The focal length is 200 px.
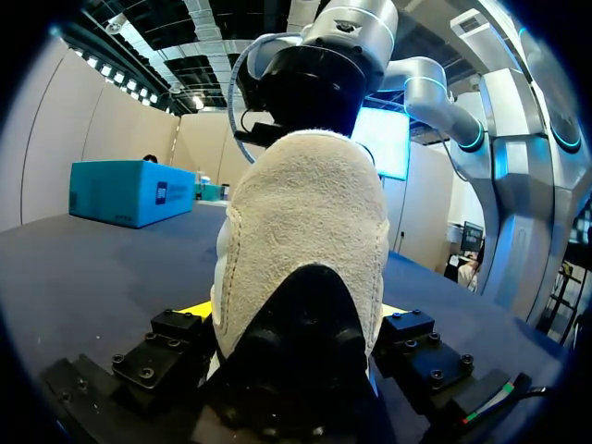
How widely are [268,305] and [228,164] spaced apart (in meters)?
2.53

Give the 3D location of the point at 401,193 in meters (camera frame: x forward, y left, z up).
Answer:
(2.162, -1.345, 0.409)

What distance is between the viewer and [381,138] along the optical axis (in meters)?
1.49

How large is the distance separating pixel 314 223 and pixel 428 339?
0.08 metres

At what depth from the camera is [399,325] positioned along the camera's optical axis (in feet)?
0.24

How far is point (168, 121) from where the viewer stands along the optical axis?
6.821 ft

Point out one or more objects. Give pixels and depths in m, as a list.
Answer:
- shoe (310, 213): 0.076 m

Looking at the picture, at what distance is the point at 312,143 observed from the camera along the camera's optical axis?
3.07 inches

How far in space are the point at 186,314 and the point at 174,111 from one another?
6.07m

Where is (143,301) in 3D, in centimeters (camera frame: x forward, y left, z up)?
(12.4, 13.1, -6.5)

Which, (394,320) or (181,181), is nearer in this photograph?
(394,320)

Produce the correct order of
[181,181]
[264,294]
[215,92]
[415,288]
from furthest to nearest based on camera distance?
1. [215,92]
2. [181,181]
3. [415,288]
4. [264,294]

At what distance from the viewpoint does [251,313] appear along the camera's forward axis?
0.07 meters

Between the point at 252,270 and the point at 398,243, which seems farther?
the point at 398,243

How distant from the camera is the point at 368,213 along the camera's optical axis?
0.08m

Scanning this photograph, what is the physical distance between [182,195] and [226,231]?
582 mm

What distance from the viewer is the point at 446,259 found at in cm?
223.2

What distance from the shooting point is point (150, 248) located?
0.24m
